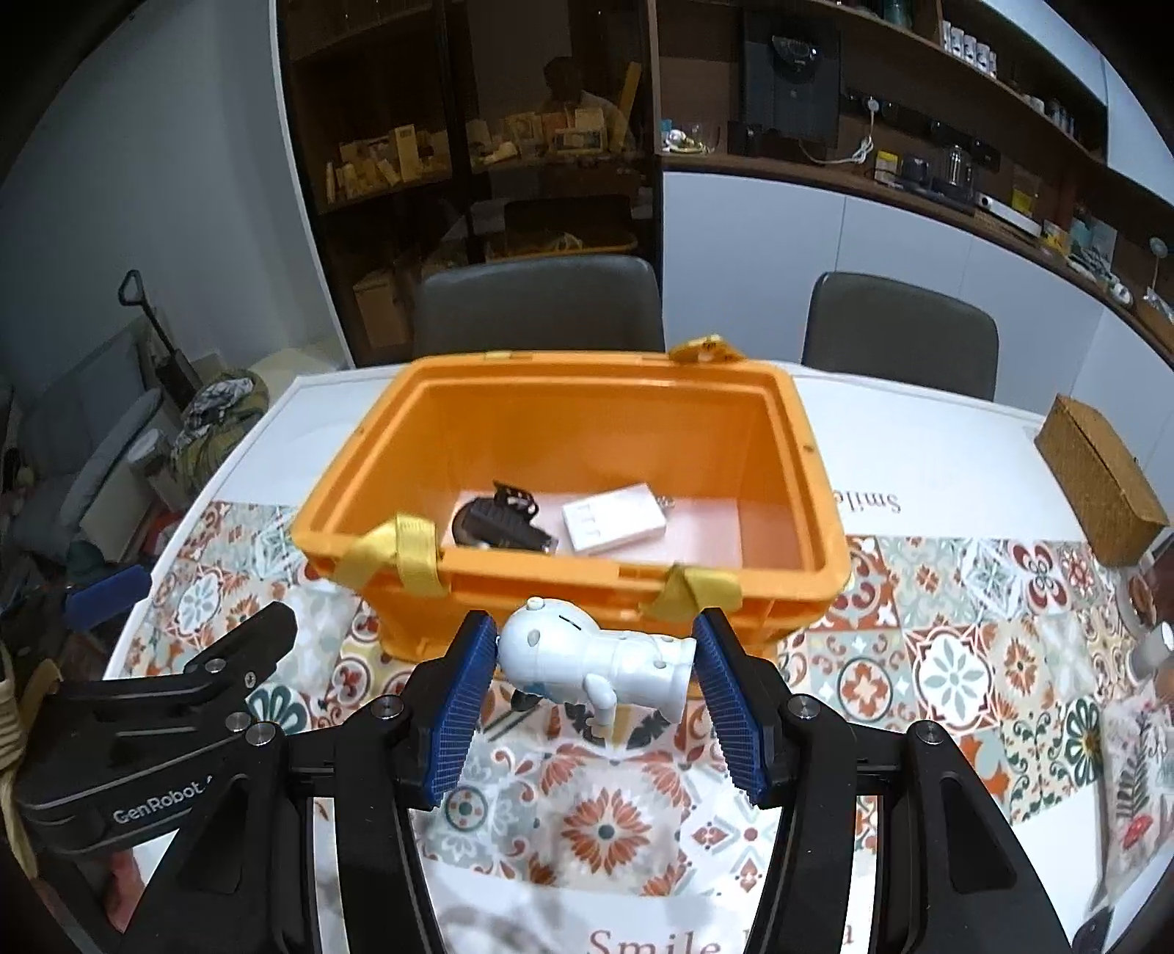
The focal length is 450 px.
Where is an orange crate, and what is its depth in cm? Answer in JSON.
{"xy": [544, 422], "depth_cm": 34.8}
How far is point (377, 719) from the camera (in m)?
0.07
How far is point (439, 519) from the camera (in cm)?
37.6
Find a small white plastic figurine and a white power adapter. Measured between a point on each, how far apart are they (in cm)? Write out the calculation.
Small white plastic figurine: at (556, 654), depth ≈ 10.3 cm
White power adapter: at (625, 514), depth ≈ 36.1 cm
Gap across the image ≈ 4.4 cm
Depth gap = 36.1 - 10.3 = 25.8 cm
Total distance = sqrt(gap across the image^2 + depth gap^2) = sqrt(4.4^2 + 25.8^2) = 26.2 cm
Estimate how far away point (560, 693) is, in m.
0.10
